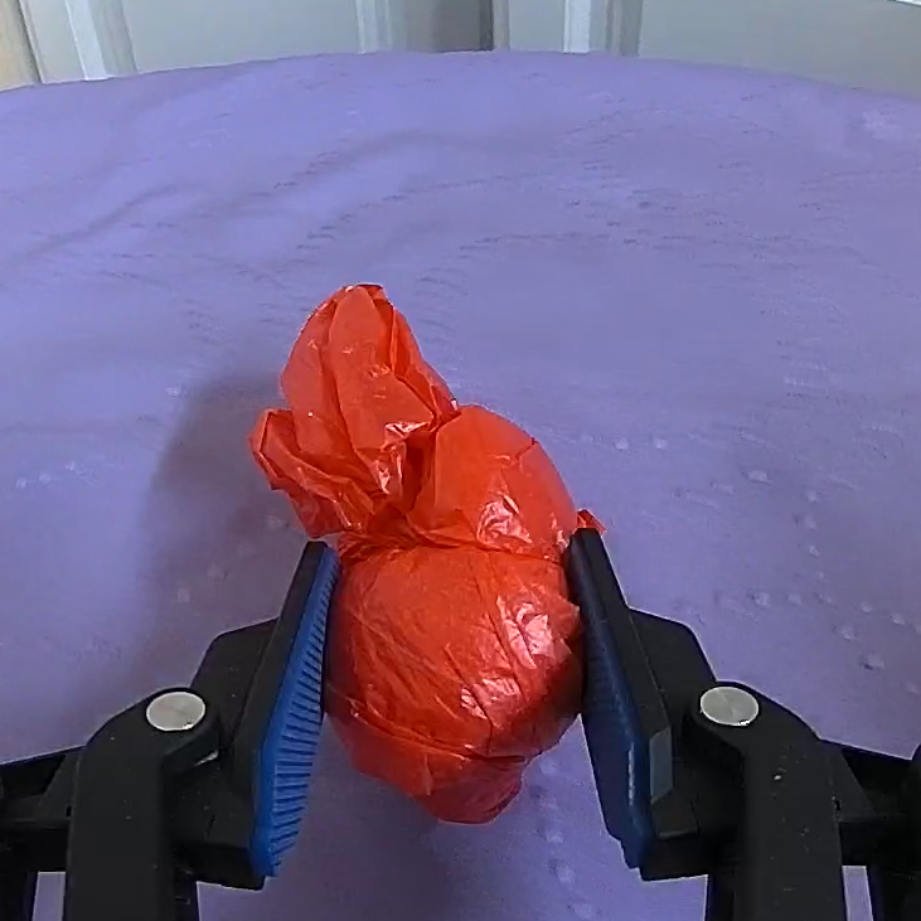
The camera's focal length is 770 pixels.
Give me the width of the crinkled orange plastic bag, please. Tell me briefly. Answer: Around 3.6 cm, I'd say.
how far away is the crinkled orange plastic bag from the camera in this shot
Tell me briefly. Answer: Looks like 10.7 cm.
How far is the purple cloth from me, looking through this camera? Tell me briefly. Answer: Estimated at 18.8 cm.
